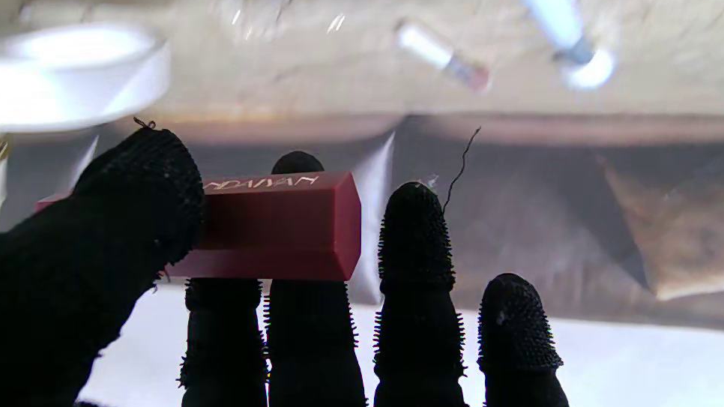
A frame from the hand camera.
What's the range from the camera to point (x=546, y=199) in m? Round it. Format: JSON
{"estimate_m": 0.45}
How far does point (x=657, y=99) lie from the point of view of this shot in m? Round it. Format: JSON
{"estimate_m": 0.39}
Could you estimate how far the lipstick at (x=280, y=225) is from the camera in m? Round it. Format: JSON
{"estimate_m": 0.10}
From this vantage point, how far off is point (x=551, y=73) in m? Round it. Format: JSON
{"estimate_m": 0.32}
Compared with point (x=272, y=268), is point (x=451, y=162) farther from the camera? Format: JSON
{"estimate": true}
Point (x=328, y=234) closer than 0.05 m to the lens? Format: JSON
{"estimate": false}
